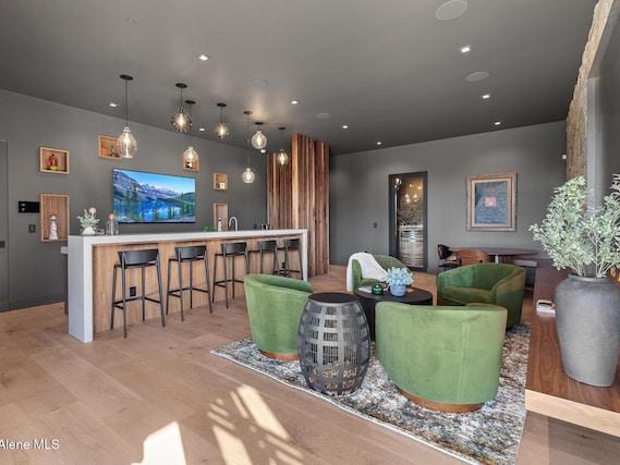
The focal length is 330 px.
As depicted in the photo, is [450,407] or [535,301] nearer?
[450,407]

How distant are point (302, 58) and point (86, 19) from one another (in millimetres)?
2210

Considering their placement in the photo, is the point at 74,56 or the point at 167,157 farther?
the point at 167,157

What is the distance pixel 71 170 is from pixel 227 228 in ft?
11.8

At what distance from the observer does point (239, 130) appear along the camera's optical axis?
704 cm

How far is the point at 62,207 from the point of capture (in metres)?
5.39

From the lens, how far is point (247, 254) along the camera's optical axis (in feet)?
18.1

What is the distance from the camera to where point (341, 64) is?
4.15 m

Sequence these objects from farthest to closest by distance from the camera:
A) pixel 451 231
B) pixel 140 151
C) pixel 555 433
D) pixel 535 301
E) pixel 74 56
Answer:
pixel 451 231 → pixel 140 151 → pixel 74 56 → pixel 535 301 → pixel 555 433

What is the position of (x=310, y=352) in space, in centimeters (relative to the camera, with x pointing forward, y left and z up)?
(244, 0, -88)

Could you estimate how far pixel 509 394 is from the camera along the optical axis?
8.31 ft

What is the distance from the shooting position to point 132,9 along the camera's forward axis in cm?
295

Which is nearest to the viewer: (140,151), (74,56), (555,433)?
(555,433)

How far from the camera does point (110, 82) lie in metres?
4.49

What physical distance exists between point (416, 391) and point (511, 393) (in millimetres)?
829

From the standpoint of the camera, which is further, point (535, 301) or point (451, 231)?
point (451, 231)

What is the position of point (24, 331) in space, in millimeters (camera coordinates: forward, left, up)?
(3779, 3358, -1166)

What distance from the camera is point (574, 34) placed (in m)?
3.59

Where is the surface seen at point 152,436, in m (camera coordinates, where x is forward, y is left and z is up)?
(1.99, 0.96, -1.24)

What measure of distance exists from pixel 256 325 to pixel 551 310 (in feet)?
7.73

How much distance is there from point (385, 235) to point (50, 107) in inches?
296

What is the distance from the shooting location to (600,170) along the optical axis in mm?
3075

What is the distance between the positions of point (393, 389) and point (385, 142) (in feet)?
22.0
